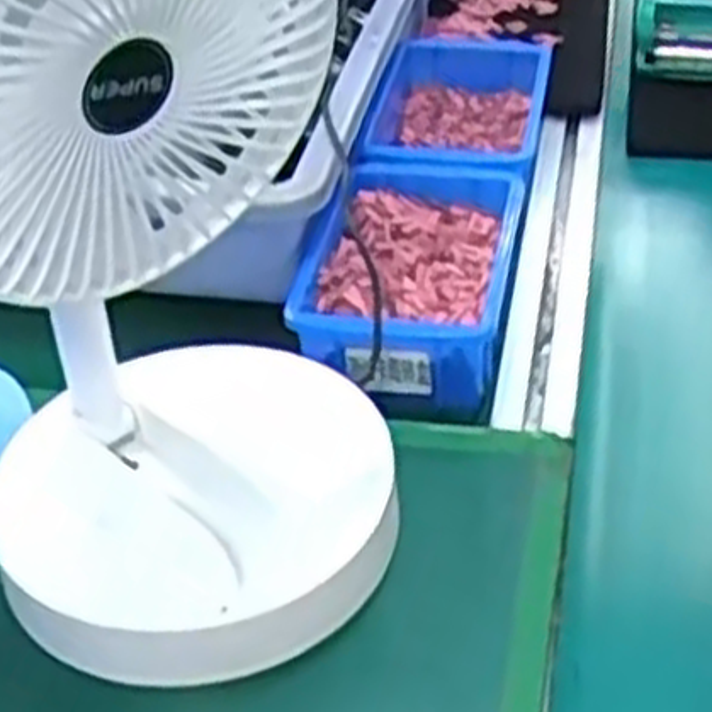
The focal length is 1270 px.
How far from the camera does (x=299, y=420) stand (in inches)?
20.39

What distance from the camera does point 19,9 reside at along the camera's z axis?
400 millimetres

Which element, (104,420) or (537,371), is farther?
(537,371)

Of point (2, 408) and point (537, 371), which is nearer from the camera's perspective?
point (2, 408)

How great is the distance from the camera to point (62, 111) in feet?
1.241

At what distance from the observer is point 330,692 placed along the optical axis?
1.472 ft

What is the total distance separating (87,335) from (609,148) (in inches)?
14.75

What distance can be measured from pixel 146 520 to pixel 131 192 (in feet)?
0.452

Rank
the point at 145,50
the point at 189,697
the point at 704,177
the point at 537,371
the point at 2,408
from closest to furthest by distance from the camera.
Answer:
1. the point at 145,50
2. the point at 189,697
3. the point at 2,408
4. the point at 537,371
5. the point at 704,177

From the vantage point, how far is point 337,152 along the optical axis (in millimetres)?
601

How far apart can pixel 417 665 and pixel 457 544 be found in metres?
0.057

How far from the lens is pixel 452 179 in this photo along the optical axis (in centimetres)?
66.3

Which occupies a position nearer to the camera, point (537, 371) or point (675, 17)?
point (537, 371)

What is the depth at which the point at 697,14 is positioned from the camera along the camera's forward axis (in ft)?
2.503

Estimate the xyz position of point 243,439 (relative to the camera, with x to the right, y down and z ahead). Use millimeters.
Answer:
(-46, 34, 517)

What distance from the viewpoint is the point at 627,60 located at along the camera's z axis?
0.781 meters

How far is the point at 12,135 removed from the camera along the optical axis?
36.9cm

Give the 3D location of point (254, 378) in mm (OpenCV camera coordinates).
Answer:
(-43, 9, 540)

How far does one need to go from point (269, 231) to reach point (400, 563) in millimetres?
193

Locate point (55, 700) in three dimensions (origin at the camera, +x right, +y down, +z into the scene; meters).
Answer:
(-0.107, 0.123, 0.455)

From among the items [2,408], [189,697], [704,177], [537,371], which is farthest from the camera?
[704,177]

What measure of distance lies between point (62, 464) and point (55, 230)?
133 mm

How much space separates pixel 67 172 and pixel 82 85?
0.032 m
